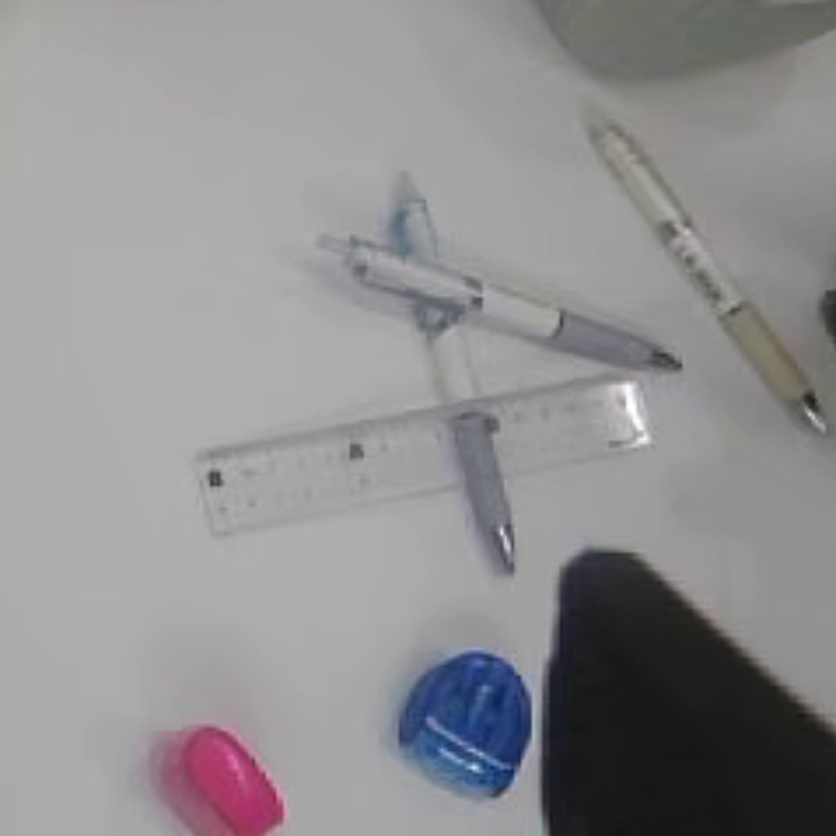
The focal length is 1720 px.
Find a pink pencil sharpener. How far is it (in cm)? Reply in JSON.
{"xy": [218, 788], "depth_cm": 49.6}
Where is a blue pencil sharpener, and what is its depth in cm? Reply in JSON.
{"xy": [466, 722], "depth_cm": 54.2}
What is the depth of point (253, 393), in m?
0.588
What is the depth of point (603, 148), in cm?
66.7
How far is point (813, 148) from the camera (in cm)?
69.8
